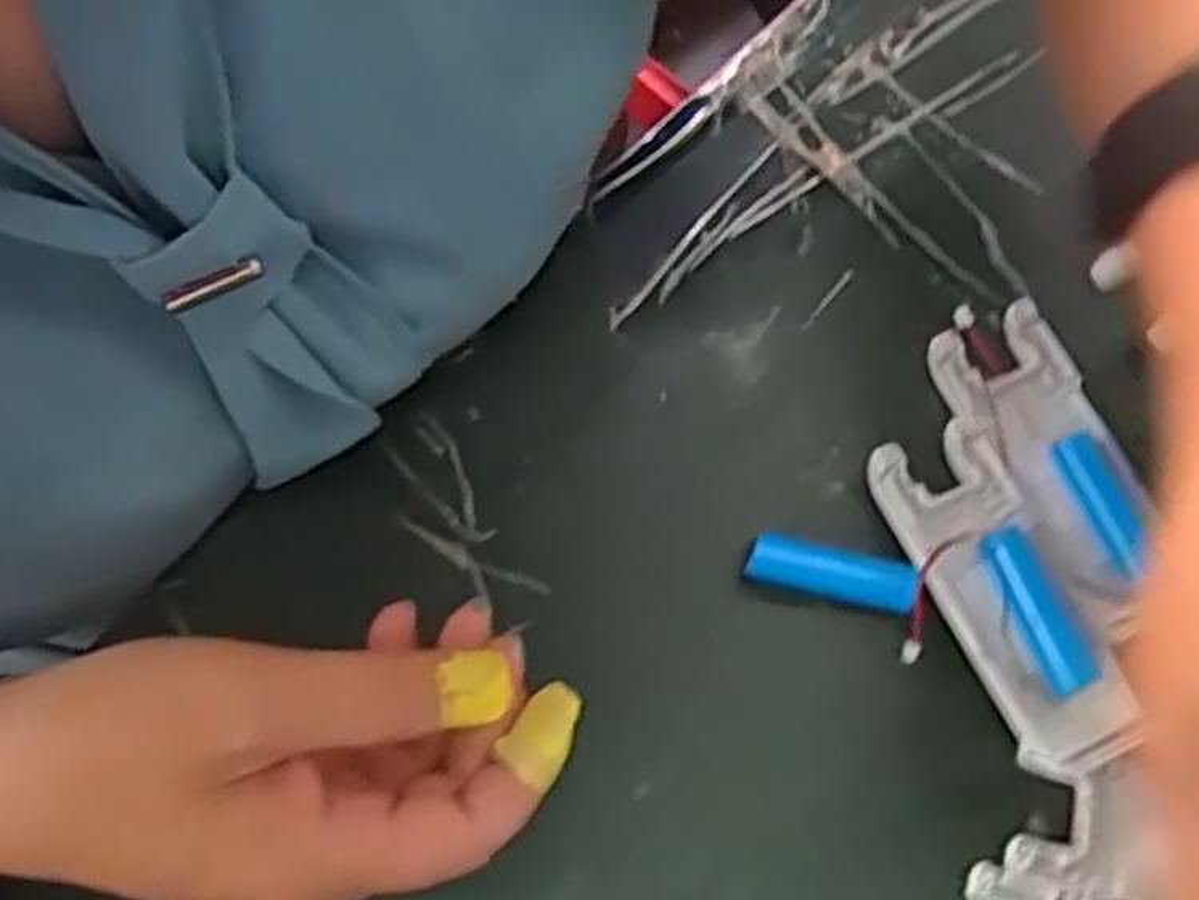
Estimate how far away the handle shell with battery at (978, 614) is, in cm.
33.6
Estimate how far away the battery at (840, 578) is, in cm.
34.0
